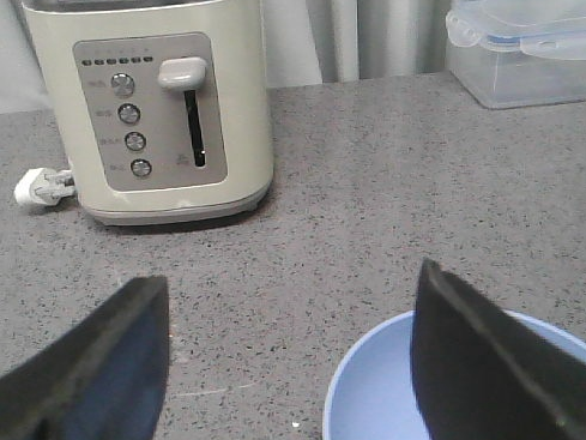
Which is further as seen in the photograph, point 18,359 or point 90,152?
point 90,152

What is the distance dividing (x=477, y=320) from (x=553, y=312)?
30.2 centimetres

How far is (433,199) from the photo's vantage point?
462 millimetres

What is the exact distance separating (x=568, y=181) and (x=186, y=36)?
320 mm

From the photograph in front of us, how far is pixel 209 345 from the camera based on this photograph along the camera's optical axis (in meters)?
0.356

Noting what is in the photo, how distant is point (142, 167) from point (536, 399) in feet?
1.165

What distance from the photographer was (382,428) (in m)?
0.288

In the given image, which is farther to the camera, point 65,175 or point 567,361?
point 65,175

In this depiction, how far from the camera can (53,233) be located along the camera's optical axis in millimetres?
454

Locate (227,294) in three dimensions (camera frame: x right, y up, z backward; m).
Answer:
(-0.043, -0.048, -0.390)

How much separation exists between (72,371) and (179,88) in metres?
0.285

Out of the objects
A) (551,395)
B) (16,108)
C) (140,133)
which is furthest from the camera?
(16,108)

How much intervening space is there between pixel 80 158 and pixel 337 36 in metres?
0.343

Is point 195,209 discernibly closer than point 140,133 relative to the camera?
No

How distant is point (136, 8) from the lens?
0.339m

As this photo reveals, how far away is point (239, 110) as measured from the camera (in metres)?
0.389

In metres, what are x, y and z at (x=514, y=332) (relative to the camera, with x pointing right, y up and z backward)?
(0.033, -0.017, -0.089)

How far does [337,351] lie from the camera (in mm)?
348

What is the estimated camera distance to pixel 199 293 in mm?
392

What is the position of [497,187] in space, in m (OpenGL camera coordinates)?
(0.163, 0.026, -0.470)

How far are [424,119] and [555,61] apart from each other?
128 mm

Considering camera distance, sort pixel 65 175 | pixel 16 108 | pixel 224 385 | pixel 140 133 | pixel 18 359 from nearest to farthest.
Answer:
pixel 224 385 < pixel 18 359 < pixel 140 133 < pixel 65 175 < pixel 16 108

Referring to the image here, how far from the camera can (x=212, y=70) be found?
363 millimetres
